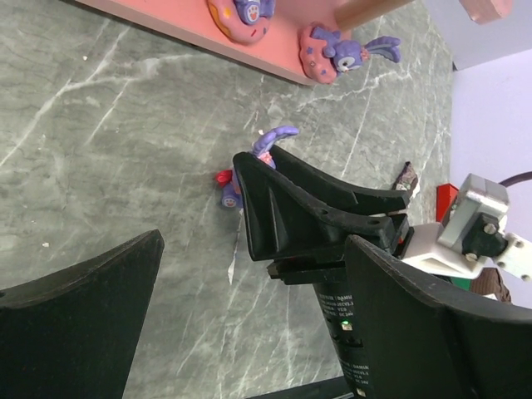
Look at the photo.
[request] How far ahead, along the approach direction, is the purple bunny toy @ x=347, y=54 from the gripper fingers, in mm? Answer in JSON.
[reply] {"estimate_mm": 221}
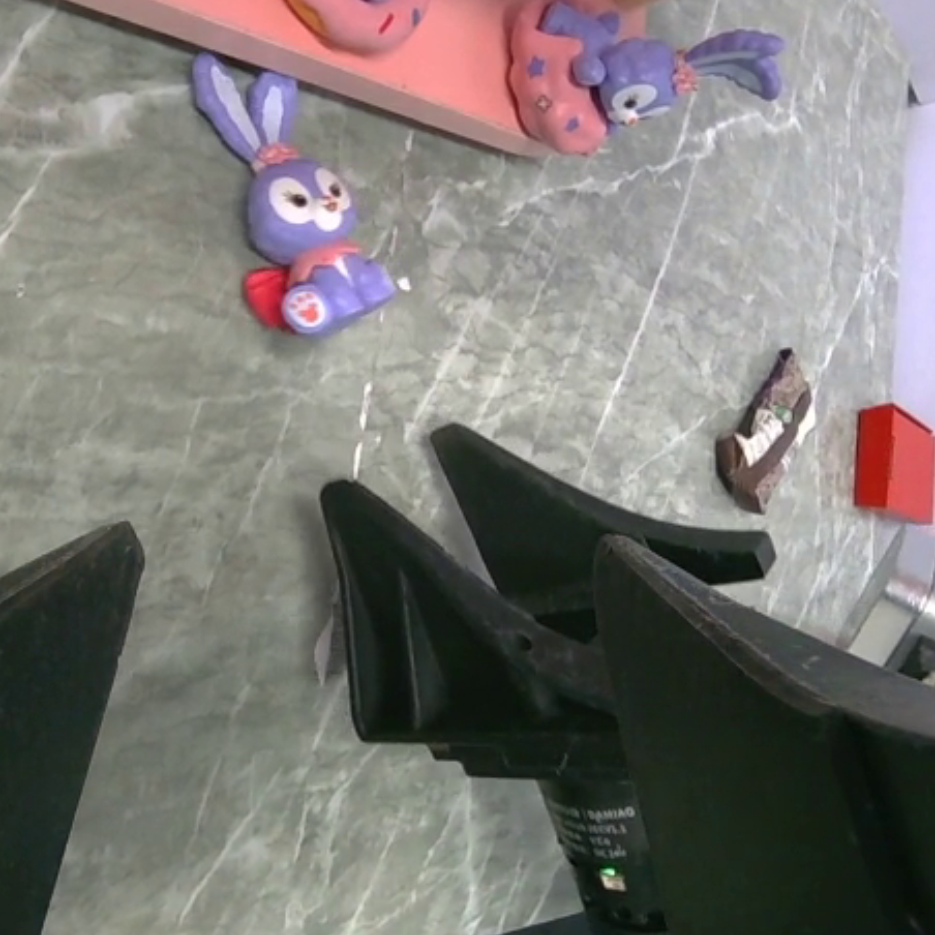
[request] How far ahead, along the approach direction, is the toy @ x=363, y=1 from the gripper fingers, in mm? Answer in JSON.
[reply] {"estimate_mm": 171}
